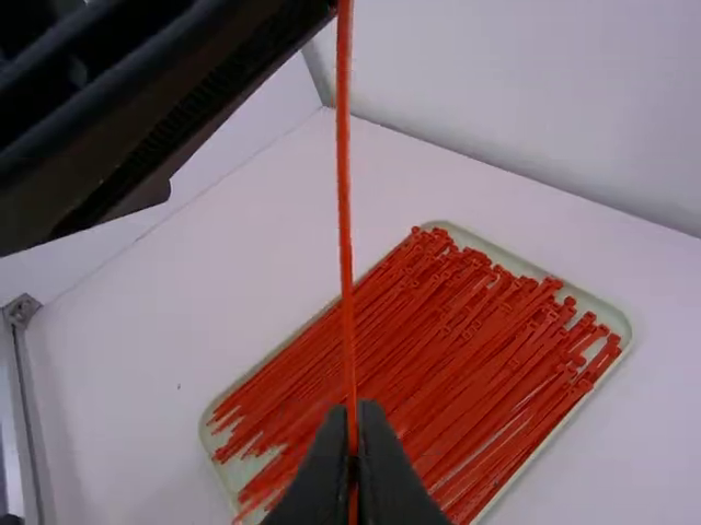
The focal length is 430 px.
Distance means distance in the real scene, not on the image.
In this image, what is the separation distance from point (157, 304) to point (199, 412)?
0.687 ft

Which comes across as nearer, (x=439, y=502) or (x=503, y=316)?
(x=439, y=502)

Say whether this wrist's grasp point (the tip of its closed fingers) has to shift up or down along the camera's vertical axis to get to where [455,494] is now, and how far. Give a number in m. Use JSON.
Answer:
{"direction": "down", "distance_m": 0.146}

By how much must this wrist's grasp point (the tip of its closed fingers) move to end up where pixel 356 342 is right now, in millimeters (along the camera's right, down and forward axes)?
(4, 46, 364)

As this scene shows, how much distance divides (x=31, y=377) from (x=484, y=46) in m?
0.73

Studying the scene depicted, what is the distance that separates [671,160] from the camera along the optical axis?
420mm

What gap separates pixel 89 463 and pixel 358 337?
1.080 feet

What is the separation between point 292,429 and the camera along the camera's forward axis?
418mm

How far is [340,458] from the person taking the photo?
6.8 cm

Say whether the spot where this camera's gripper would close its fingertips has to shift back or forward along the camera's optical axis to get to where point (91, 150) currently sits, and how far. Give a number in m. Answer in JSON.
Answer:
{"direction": "back", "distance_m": 0.048}

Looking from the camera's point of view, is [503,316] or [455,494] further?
[503,316]

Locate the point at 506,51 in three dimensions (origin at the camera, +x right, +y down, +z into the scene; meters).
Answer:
(0.177, -0.247, 0.487)

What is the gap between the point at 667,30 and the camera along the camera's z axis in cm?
35.5

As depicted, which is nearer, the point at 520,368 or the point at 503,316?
the point at 520,368

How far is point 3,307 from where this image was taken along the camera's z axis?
65.8 cm

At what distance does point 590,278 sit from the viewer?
0.44 m

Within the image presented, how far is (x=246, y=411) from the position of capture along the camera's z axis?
0.45 meters

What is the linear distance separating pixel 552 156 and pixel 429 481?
40.7 cm

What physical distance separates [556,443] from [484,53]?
433mm

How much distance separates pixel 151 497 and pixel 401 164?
529 millimetres

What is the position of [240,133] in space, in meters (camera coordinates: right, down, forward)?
(-0.201, -0.241, 0.772)

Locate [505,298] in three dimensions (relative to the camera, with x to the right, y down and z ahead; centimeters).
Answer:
(15.6, 3.1, 43.6)

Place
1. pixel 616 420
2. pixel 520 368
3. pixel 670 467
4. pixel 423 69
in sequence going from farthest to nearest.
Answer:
pixel 423 69 > pixel 520 368 > pixel 616 420 > pixel 670 467

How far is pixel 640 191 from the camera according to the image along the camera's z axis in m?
0.47

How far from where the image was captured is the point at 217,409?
0.46m

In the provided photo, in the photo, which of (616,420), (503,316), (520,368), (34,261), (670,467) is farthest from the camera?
(34,261)

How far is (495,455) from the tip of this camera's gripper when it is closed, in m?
0.30
